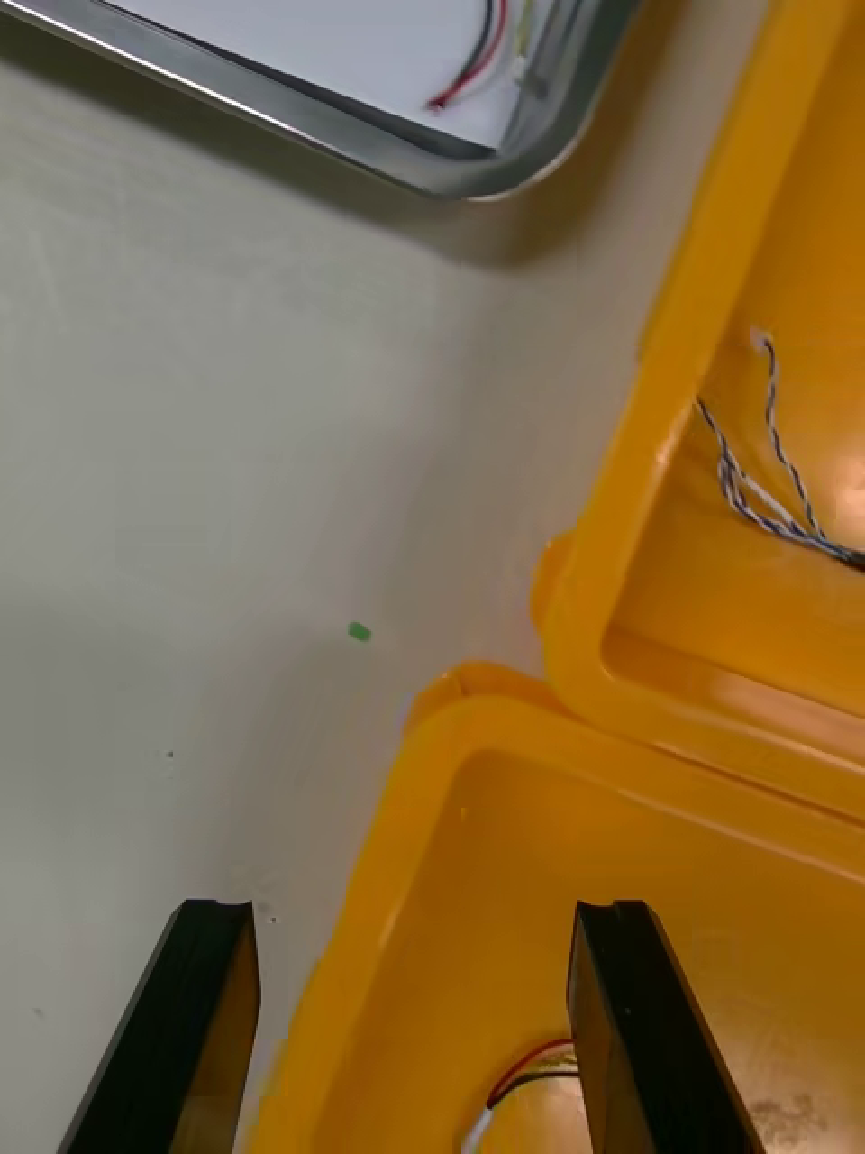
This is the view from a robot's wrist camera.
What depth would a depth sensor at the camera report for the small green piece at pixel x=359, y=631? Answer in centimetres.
24.9
